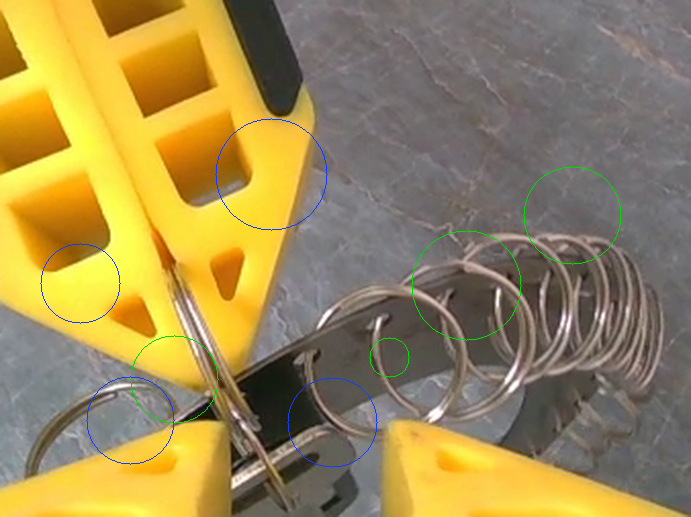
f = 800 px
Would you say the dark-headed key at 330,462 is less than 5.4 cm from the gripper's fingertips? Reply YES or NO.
YES
